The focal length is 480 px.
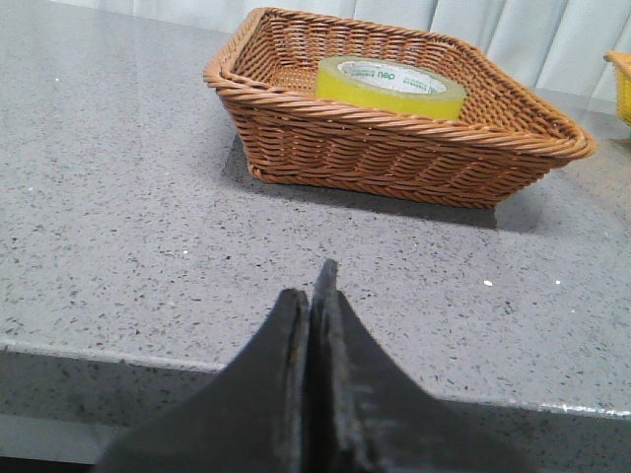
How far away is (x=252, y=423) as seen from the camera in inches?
2.44

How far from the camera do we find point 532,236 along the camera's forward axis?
31.5 cm

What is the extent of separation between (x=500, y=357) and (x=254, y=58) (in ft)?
1.049

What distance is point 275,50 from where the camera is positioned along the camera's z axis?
53.9 cm

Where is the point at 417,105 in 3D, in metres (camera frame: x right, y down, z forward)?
(0.065, -0.070, 0.313)

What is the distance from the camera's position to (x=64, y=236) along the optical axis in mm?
232

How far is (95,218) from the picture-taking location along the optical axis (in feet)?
0.819

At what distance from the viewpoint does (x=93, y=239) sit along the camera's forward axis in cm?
23.4

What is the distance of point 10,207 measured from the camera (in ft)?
0.807

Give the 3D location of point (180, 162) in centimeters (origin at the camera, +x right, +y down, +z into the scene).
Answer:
(-9.0, -3.5, 32.2)

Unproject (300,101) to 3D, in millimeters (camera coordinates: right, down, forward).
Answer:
(-9, -60, 259)

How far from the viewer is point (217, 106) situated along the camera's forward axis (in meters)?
0.431

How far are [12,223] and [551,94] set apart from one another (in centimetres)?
73.3

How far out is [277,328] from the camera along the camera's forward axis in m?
0.097

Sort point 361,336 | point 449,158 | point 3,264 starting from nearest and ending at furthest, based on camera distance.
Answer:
point 361,336, point 3,264, point 449,158

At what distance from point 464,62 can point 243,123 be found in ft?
1.042

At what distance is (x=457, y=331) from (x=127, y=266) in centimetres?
15.3

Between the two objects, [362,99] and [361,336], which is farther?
[362,99]

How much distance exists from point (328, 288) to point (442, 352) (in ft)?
0.358

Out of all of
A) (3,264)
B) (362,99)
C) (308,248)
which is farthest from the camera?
(362,99)

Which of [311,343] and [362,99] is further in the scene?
[362,99]

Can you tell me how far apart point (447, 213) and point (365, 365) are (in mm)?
257

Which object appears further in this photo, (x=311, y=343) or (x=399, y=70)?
(x=399, y=70)
